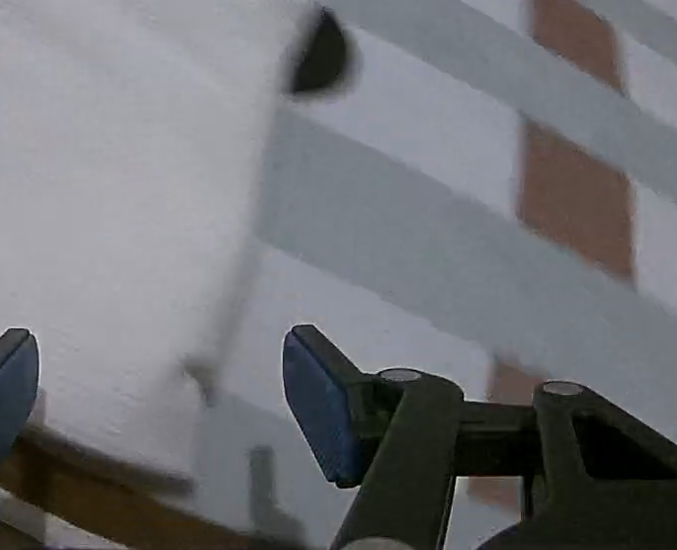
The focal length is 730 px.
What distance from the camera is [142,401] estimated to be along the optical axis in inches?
7.39

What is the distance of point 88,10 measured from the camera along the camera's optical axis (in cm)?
25.3

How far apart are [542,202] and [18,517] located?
23.7cm

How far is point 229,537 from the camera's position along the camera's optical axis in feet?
0.64

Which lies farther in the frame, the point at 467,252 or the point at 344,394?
the point at 467,252

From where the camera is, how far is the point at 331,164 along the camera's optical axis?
272 mm

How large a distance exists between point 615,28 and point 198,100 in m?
0.30

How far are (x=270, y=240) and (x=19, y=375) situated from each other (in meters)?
0.14

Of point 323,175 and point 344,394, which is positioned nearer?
point 344,394

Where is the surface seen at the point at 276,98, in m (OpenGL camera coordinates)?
(-0.023, 0.066, -0.271)

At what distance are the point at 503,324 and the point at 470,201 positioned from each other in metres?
0.05

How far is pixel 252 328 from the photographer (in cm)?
22.7

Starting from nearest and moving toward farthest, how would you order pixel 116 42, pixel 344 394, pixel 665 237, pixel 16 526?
pixel 344 394, pixel 16 526, pixel 116 42, pixel 665 237

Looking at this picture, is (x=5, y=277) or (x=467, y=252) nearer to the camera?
(x=5, y=277)

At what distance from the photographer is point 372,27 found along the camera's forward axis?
1.063 ft

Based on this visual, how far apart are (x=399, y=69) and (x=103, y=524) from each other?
0.22 meters

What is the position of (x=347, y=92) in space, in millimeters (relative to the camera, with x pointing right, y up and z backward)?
(5, 74, -294)

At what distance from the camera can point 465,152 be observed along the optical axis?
0.30 m

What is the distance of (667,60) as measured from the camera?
0.43 meters

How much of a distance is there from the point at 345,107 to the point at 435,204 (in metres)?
0.05

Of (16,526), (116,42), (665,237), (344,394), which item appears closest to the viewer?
(344,394)

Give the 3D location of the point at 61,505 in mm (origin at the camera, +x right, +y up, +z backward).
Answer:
(-70, -64, -179)

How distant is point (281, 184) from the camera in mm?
258
